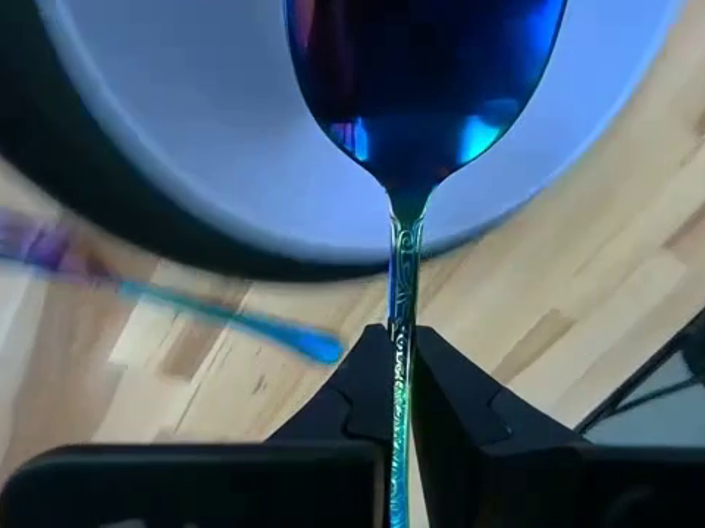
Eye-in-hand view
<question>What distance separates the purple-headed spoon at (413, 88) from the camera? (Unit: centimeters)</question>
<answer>9.1 centimeters</answer>
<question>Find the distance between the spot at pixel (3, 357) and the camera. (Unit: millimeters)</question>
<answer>227 millimeters</answer>
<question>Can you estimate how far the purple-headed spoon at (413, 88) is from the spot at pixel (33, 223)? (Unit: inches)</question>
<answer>6.9 inches</answer>
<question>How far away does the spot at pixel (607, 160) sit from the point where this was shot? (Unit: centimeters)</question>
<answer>25.0 centimeters</answer>
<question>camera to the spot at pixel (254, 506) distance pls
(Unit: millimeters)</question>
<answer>36 millimeters</answer>
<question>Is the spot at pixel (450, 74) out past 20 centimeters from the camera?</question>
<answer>No</answer>
